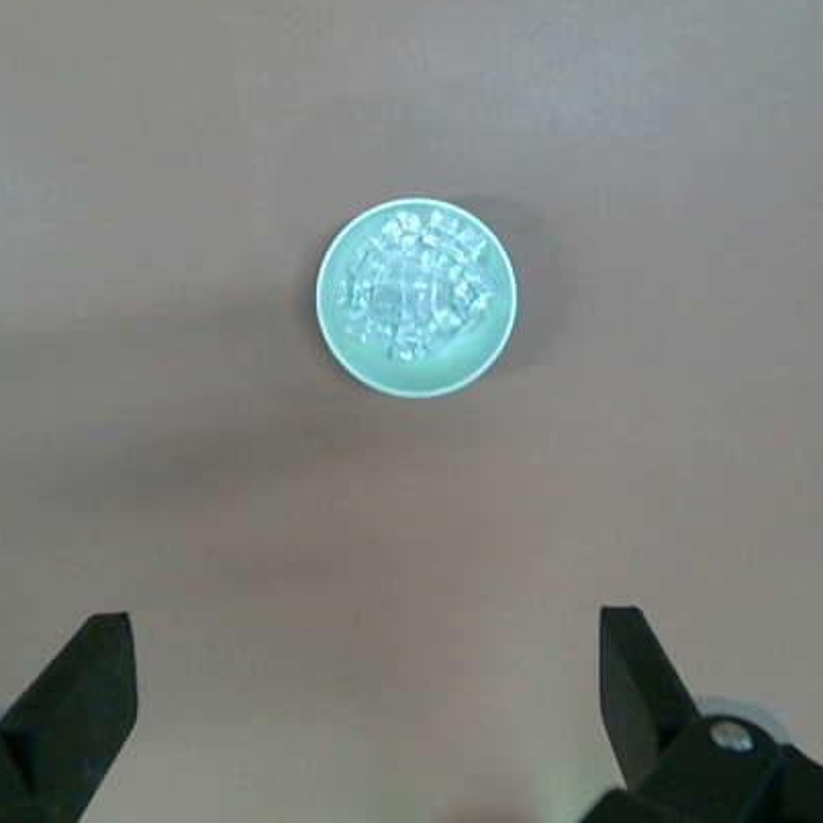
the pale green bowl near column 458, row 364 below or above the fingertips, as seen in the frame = above
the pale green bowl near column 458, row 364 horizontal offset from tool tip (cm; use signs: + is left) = -4.2
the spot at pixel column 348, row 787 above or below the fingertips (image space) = below
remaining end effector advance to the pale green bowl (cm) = 39.9
